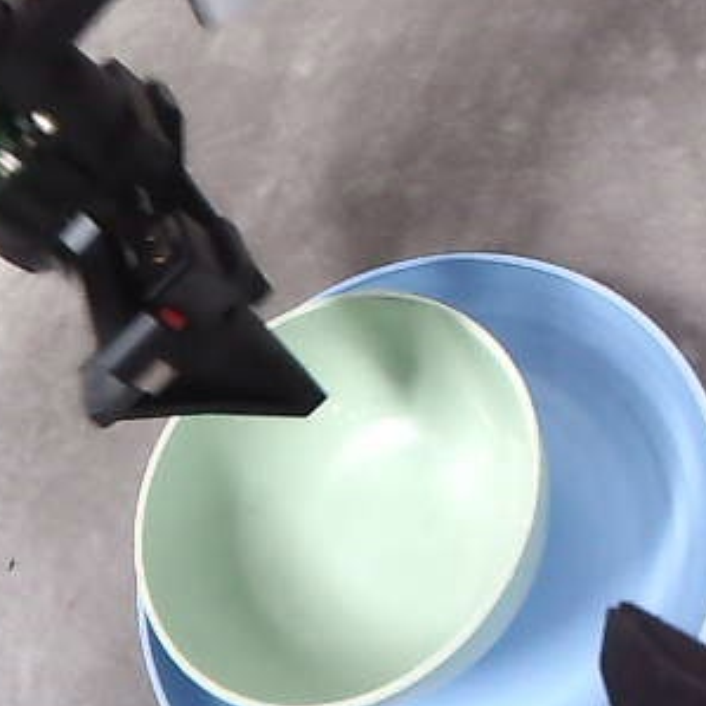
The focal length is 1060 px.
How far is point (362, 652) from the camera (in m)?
0.343
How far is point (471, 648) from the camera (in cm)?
28.6
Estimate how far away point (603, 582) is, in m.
0.319
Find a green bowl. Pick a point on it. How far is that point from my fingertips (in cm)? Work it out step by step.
Where the fingertips would meet: pixel (218, 640), depth: about 12.3 cm
Green bowl: pixel (336, 558), depth: about 36.7 cm
Forward = object depth - fingertip depth = 36.7 - 12.3 = 24.4 cm
Right of the fingertips: about 4.2 cm
Down from the fingertips: about 3.0 cm
Distance = sqrt(forward^2 + right^2 + down^2) = sqrt(24.4^2 + 4.2^2 + 3.0^2) = 24.9 cm
